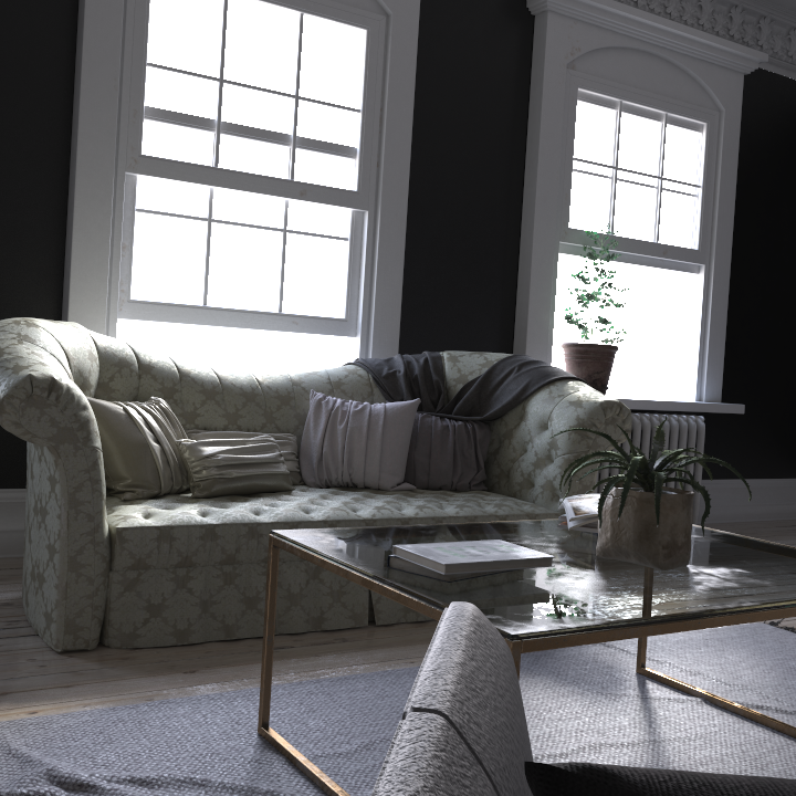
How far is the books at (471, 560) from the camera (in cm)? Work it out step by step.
Endpoints: (402, 561), (546, 552)
Actual span ~ 33.5 cm
Apparent span = sqrt((546 - 402)**2 + (561 - 552)**2) = 144 px
Focal length ~ 980 px
Depth = focal length * actual span / apparent span = 980 * 33.5 / 144 = 228.0 cm
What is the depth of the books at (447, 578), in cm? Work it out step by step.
Endpoints: (388, 564), (519, 578)
Actual span ~ 31.4 cm
Apparent span = sqrt((519 - 388)**2 + (578 - 564)**2) = 132 px
Depth = focal length * actual span / apparent span = 980 * 31.4 / 132 = 233.1 cm
